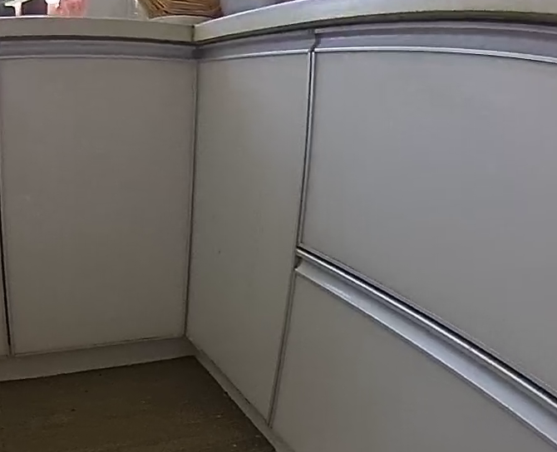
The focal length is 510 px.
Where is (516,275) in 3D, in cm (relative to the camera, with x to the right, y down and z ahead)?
(23.4, 3.4, 46.1)

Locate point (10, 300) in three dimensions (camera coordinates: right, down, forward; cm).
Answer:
(-52.6, 13.6, 90.8)

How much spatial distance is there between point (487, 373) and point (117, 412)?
2.426ft

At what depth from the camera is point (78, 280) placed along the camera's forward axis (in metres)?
0.981

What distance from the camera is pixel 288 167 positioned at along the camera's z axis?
78.6 centimetres

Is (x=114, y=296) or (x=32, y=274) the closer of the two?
(x=32, y=274)

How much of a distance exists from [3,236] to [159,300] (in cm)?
36.9

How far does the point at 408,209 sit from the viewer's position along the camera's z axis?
58.5 cm

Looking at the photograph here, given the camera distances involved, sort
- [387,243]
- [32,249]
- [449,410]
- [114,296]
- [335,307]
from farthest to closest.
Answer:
[114,296] → [32,249] → [335,307] → [387,243] → [449,410]

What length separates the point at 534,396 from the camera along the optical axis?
429 mm

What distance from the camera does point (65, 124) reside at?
2.955 feet

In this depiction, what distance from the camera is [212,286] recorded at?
3.369ft

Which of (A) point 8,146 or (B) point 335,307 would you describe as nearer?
(B) point 335,307

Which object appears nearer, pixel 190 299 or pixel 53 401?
pixel 53 401

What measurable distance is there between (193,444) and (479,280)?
0.636m

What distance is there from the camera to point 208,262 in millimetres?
1040

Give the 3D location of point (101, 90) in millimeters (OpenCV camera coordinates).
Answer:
(-320, -271, 925)

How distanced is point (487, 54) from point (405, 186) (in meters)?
0.188

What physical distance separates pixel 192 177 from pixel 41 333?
456 mm

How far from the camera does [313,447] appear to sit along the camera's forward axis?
0.731m

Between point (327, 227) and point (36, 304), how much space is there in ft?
2.024

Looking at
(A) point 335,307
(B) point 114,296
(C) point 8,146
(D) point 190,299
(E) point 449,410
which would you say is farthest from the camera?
(D) point 190,299

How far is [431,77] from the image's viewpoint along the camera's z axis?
0.542 meters
